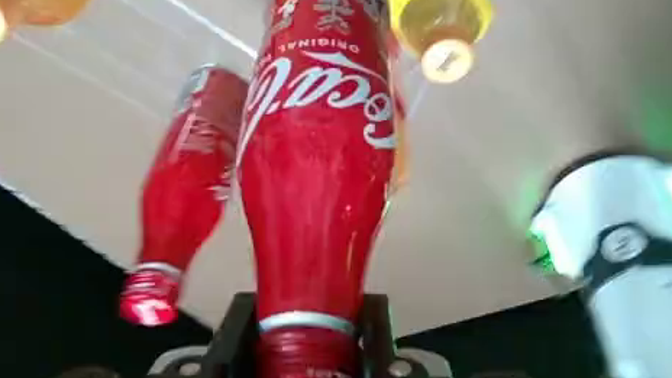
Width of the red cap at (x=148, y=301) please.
1.1 inches.
